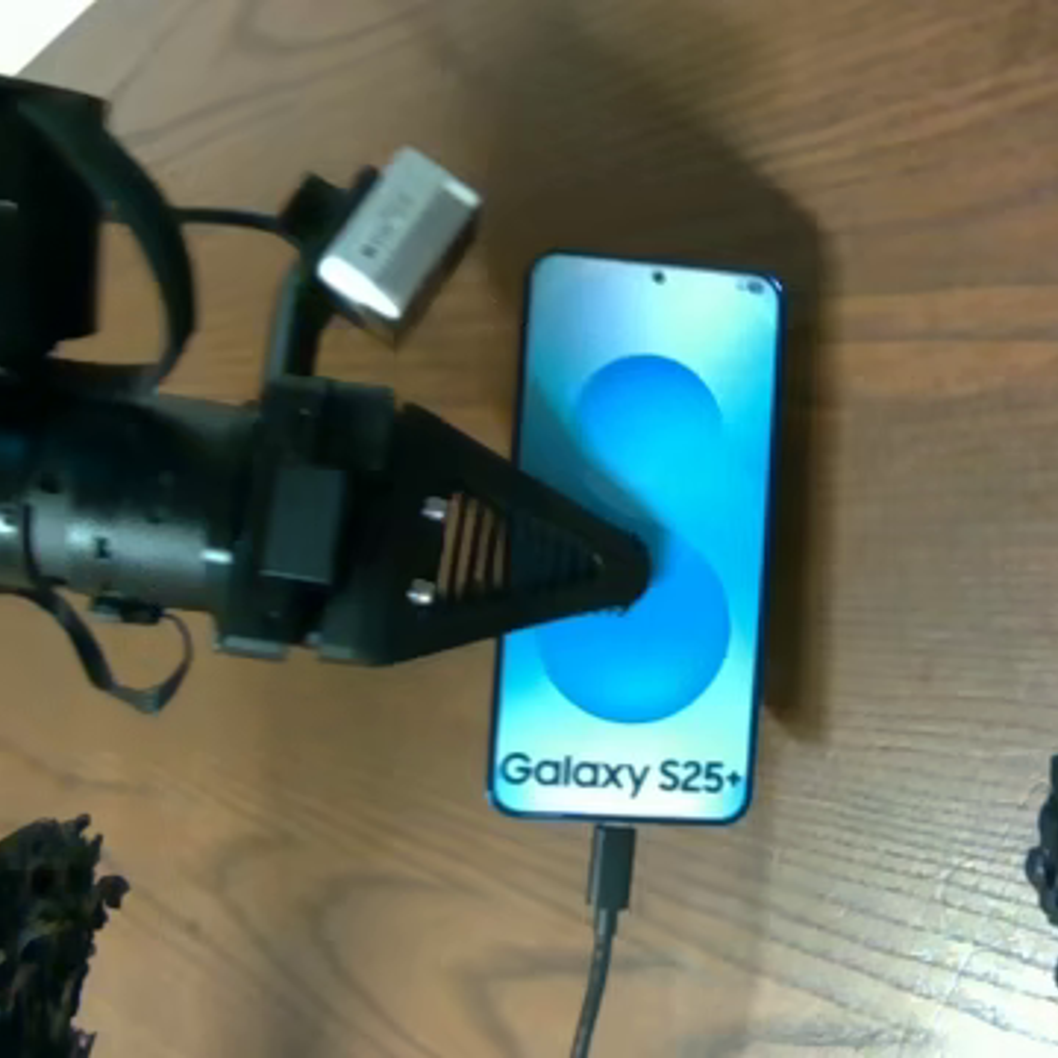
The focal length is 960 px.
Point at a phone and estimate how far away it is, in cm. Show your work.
Location: (624, 733)
Edges: (618, 819), (656, 262)
Apparent size = √((656 - 618)² + (819 - 262)²) = 558 px
Actual size ≈ 15.4 cm
Depth = focal length · actual size / apparent size = 960 · 15.4 / 558 = 26.5 cm
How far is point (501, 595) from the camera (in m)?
0.240
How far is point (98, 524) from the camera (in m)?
0.223
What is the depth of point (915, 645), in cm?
26.9
